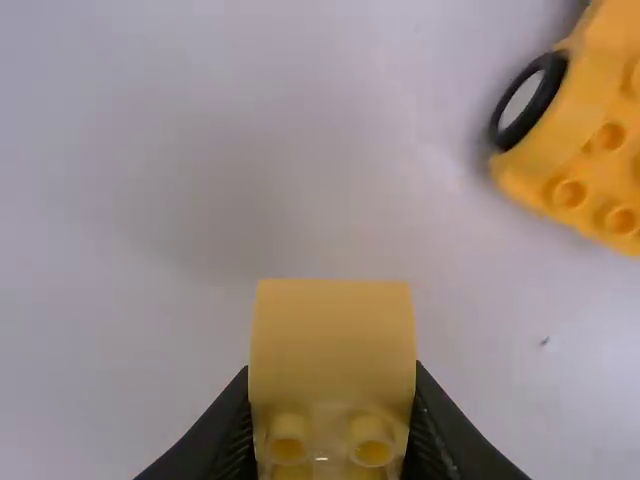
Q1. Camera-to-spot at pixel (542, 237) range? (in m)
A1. 0.127 m

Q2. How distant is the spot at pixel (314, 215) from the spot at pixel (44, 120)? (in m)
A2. 0.094 m

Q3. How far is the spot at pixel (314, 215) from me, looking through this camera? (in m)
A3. 0.130 m

